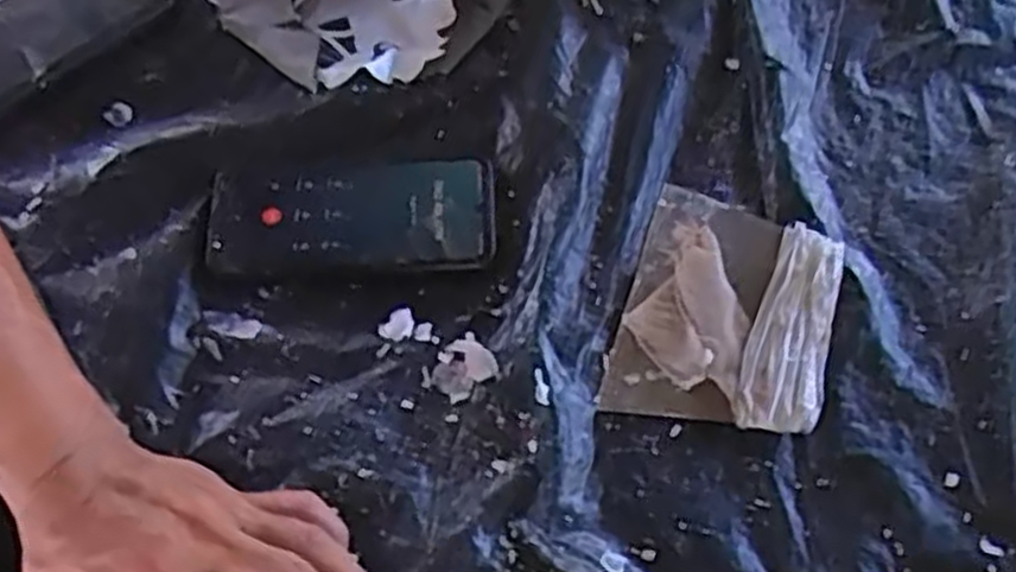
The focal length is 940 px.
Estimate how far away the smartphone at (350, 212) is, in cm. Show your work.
Edge pixels: (206, 227), (494, 212)
Real size across the line of sight ≈ 16.3 cm
Size in the image = √((494 − 206)² + (227 − 212)²) = 288 px
Distance from the camera = focal length × real size ÷ size in the image = 940 × 16.3 ÷ 288 = 53.2 cm
